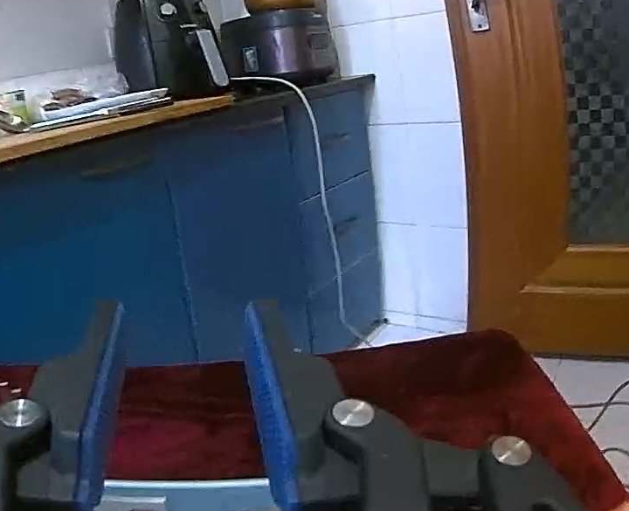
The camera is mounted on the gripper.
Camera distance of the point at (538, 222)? Approx. 130 cm
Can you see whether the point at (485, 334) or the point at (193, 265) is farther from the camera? The point at (193, 265)
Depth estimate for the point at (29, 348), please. Approx. 75 cm
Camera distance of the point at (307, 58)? Approx. 135 cm
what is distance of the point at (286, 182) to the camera Approx. 124 cm
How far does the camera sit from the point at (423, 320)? Approx. 169 cm
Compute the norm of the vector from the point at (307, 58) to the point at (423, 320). Approx. 87 cm
